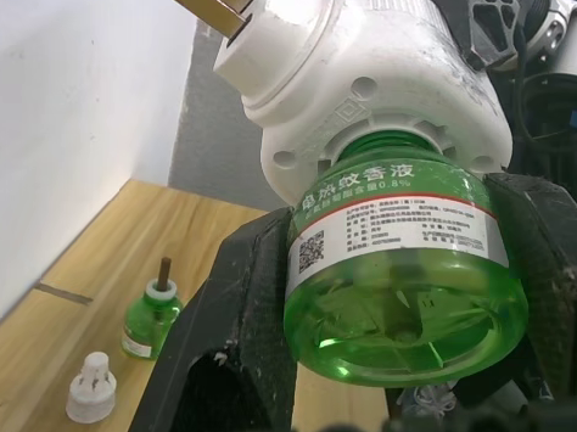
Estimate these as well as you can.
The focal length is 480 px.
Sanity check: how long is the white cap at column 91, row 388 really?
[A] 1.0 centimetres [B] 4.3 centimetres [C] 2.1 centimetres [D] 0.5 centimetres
B
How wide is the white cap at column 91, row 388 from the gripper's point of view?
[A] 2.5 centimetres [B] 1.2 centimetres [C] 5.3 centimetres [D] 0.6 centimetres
A
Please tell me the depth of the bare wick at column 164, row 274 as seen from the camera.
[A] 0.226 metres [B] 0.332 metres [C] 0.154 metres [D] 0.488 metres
B
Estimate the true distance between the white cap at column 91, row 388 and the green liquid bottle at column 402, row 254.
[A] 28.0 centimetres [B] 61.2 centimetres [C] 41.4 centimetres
A
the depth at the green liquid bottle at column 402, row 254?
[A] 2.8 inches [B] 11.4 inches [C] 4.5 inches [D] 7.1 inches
A
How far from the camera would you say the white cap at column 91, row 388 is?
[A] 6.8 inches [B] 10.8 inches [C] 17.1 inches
B
